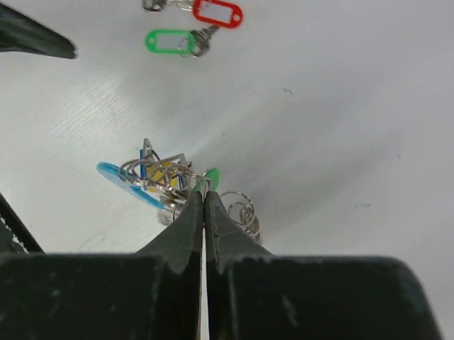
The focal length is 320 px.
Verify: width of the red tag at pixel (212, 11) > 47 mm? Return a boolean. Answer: False
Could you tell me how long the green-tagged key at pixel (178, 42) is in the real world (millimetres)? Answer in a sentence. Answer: The span of the green-tagged key at pixel (178, 42) along its longest direction is 49 mm.
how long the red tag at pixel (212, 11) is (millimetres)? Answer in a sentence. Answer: The longest visible dimension of the red tag at pixel (212, 11) is 47 mm.
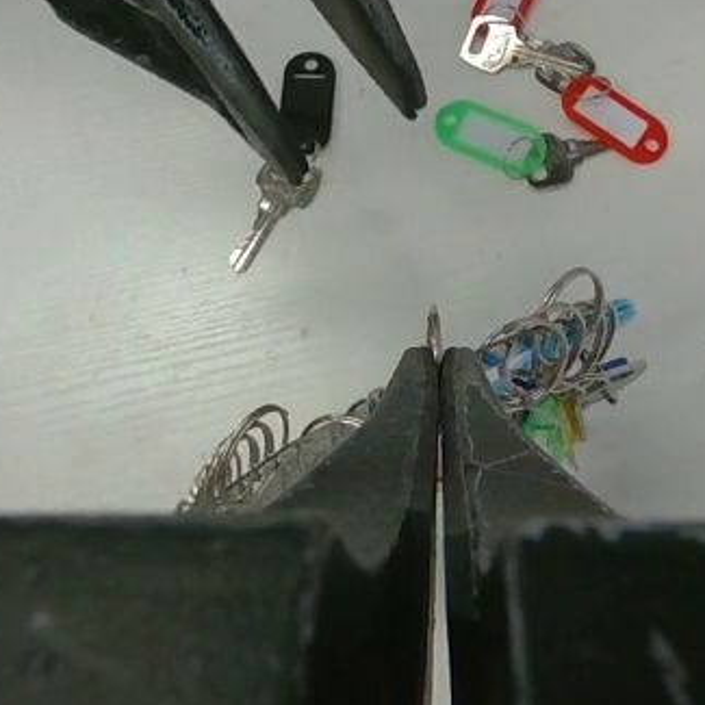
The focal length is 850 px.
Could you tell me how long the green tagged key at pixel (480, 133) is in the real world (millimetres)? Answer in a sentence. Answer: The span of the green tagged key at pixel (480, 133) along its longest direction is 48 mm.
